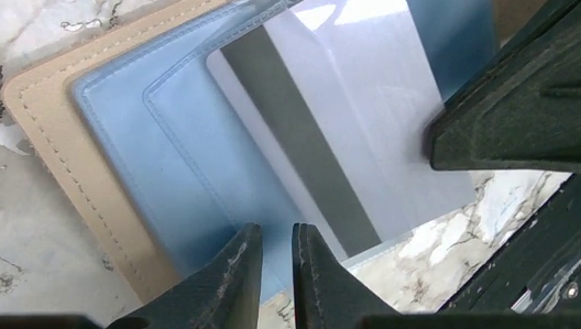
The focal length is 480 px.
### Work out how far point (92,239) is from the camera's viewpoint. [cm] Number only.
13.0

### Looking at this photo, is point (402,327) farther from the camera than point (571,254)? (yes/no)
No

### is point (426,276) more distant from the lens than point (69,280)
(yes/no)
Yes

